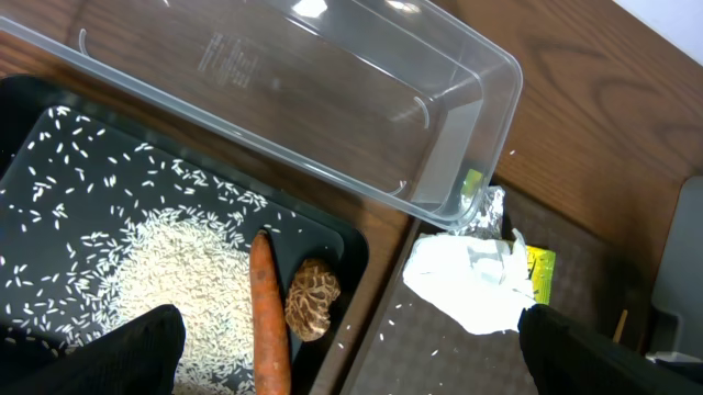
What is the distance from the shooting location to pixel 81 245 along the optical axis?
0.258 metres

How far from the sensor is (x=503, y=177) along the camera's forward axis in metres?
0.358

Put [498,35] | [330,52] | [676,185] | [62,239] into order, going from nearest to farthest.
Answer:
1. [62,239]
2. [330,52]
3. [498,35]
4. [676,185]

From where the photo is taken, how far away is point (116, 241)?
26.4cm

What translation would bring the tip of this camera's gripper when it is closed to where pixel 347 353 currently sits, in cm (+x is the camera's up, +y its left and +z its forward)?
(-10.4, 0.5, 21.9)

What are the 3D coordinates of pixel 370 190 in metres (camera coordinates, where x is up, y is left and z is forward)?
(0.005, -0.010, 0.222)

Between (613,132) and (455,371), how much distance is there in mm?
316

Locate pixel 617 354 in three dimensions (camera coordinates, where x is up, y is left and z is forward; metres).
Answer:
(-0.029, -0.049, 0.066)

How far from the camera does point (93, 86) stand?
265mm

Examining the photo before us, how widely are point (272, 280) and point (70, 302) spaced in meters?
0.145

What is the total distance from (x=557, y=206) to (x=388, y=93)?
21.9 centimetres

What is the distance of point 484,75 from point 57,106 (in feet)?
1.026

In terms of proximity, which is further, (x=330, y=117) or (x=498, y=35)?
(x=498, y=35)

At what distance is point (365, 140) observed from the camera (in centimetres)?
31.8

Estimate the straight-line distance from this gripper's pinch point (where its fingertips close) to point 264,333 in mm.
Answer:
202

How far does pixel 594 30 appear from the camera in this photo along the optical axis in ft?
1.287

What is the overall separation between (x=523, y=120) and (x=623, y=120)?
0.455ft

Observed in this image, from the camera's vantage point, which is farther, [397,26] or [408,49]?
[408,49]

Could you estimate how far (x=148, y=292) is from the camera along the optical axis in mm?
269

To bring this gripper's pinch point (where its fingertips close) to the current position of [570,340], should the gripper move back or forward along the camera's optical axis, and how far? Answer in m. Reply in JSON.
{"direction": "back", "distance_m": 0.020}

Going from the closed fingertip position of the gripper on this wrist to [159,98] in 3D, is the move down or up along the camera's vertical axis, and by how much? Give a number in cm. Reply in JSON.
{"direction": "up", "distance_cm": 8.8}

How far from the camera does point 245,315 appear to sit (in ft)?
0.940

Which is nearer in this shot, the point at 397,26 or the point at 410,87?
the point at 397,26

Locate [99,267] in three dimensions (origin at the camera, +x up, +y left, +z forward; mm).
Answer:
(-51, 188, 261)

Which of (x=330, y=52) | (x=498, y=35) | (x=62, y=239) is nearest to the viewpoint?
(x=62, y=239)

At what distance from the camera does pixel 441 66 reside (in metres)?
0.283

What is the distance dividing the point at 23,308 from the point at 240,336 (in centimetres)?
14.9
